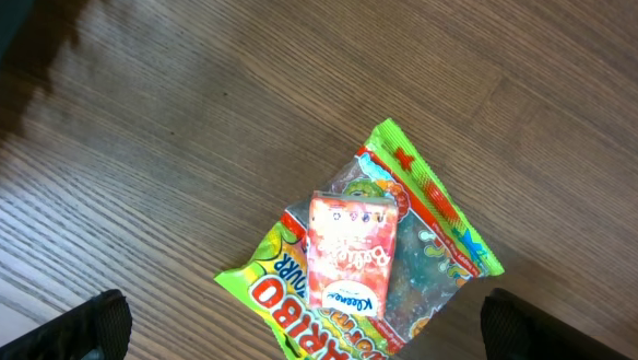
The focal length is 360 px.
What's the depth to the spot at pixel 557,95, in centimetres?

27.0

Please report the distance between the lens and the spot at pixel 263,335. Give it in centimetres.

27.3

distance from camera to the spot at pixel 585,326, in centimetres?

30.1

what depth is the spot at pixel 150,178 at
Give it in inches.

9.7

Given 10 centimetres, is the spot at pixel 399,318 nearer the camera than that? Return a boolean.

false

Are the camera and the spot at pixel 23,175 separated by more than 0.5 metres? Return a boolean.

false

